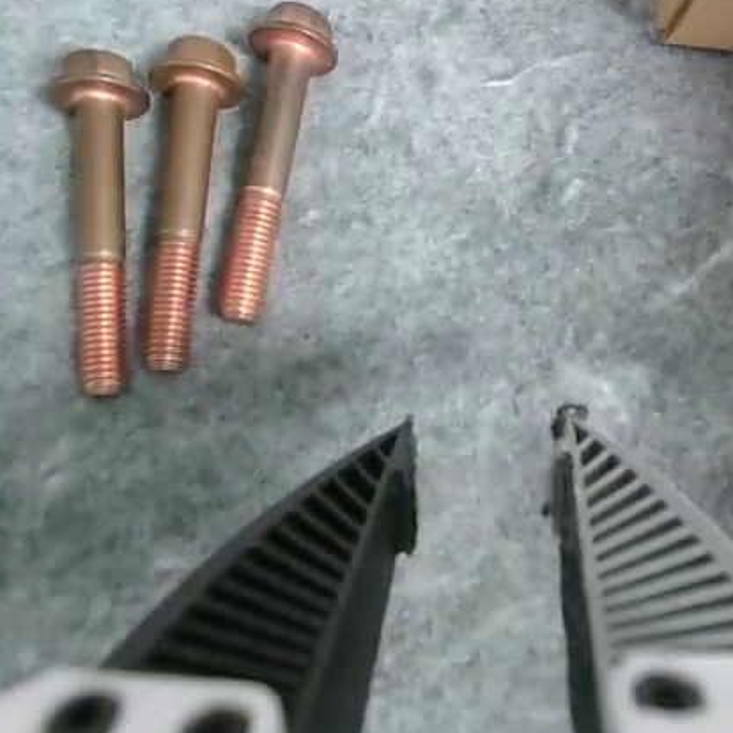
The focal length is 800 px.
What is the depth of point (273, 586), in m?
0.093
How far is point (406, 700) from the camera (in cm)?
15.7
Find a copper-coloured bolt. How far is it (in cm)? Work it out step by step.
Position in the image: (195, 71)
Opposite edges: (190, 343), (198, 37)
Apparent span = √((198 - 190)² + (343 - 37)²) = 306 px
Actual span ≈ 6.8 cm
Distance from the camera = focal length × actual span / apparent span = 800 × 6.8 / 306 = 17.8 cm
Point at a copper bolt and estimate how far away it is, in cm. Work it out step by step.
Position in the image: (294, 34)
Opposite edges: (261, 308), (298, 4)
Apparent span = √((298 - 261)² + (308 - 4)²) = 306 px
Actual span ≈ 7.0 cm
Distance from the camera = focal length × actual span / apparent span = 800 × 7.0 / 306 = 18.3 cm
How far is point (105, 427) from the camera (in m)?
0.164
